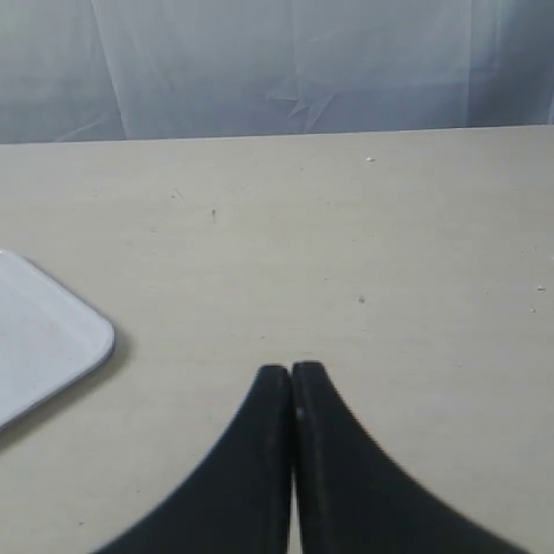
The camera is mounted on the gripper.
left or right from the jaws to the tray located at (6,337) ... left
the tray located at (6,337) along-axis offset from the fingertips ... 0.24 metres
